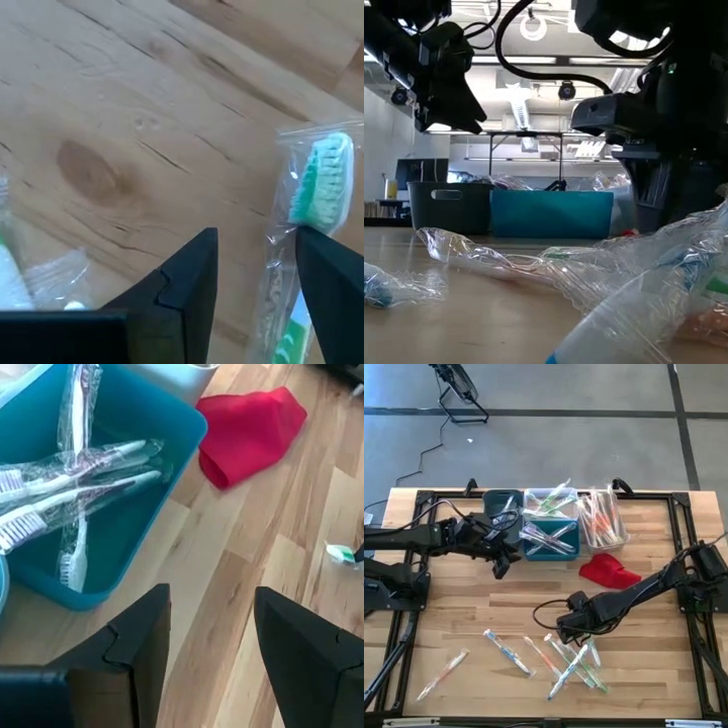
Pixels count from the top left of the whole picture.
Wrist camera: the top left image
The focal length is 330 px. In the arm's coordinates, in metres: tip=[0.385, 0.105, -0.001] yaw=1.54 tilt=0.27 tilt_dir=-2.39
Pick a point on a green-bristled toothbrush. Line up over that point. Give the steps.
Green-bristled toothbrush: at (318, 181)
Going straight down, the gripper lands at: (263, 232)
Error right in the image ≈ 0.016 m
Error up in the image ≈ 0.020 m
Image right, in the arm's axes = (cos(yaw), sin(yaw)) = (cos(1.54), sin(1.54)) = (0.031, 1.000)
Image up, in the arm's axes = (-sin(yaw), cos(yaw)) = (-1.000, 0.031)
Move = error right × image right + error up × image up = 0.016 × (0.031, 1.000) + 0.020 × (-1.000, 0.031) = (-0.020, 0.017) m
Target = tip + move = (0.385, 0.105) + (-0.020, 0.017) = (0.365, 0.122) m
Length of the move = √((-0.020)² + 0.017²) = 0.026 m
Lined up before moving (within 0.02 m)? 0.026 ≥ 0.02, so no
